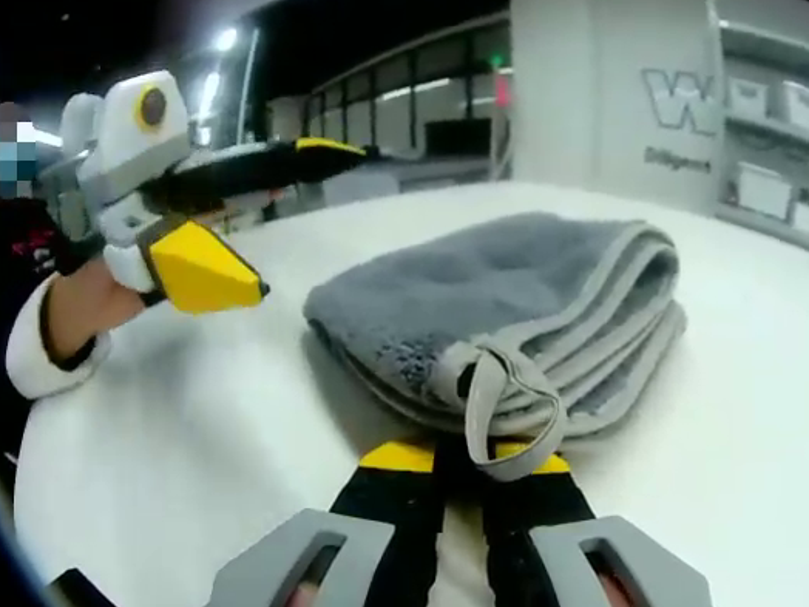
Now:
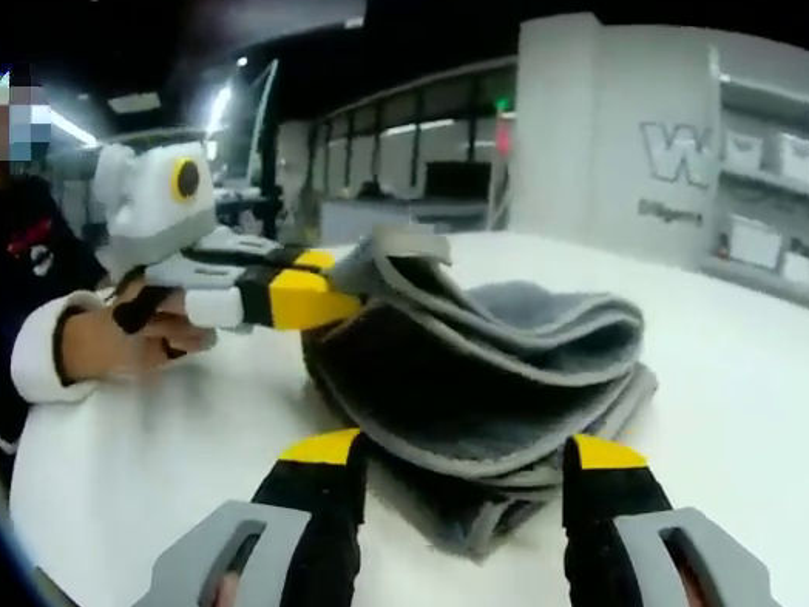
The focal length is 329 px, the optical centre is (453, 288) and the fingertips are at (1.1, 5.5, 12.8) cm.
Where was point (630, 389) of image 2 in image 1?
[661, 331]
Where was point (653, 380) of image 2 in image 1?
[683, 320]
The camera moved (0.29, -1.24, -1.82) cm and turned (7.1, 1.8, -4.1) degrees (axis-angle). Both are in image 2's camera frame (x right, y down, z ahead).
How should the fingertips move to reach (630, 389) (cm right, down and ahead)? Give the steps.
Match in image 1: (661, 331)
Lens distortion: too large to triangulate
Depth by eye ≈ 17.9 cm
Right of the camera ≈ 11.1 cm
Down from the camera ≈ 6.4 cm
Offset = (right, down, depth) - fingertips = (11.1, 6.4, 17.9) - (1.1, 5.5, 12.8) = (10.0, 0.9, 5.1) cm
Would the fingertips close on that exact spot? no
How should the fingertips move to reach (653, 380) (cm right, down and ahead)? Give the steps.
Match in image 1: (683, 320)
Lens distortion: too large to triangulate
Depth by eye ≈ 19.7 cm
Right of the camera ≈ 14.3 cm
Down from the camera ≈ 6.6 cm
Offset = (right, down, depth) - fingertips = (14.3, 6.6, 19.7) - (1.1, 5.5, 12.8) = (13.2, 1.1, 6.9) cm
Would the fingertips close on that exact spot? no
